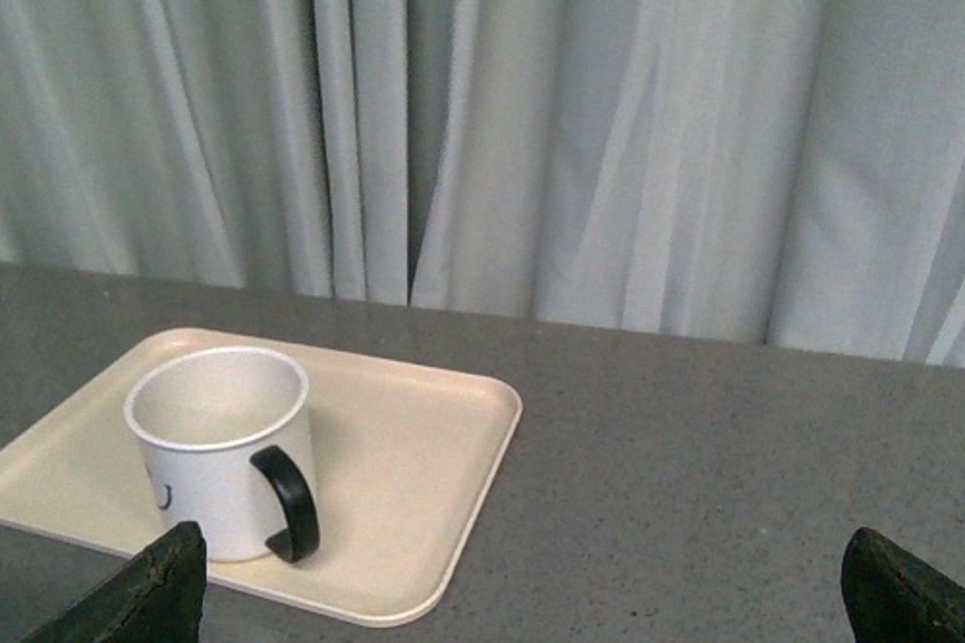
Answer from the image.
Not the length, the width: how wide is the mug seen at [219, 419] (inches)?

3.3in, roughly.

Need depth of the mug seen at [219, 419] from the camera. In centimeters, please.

45.8cm or so.

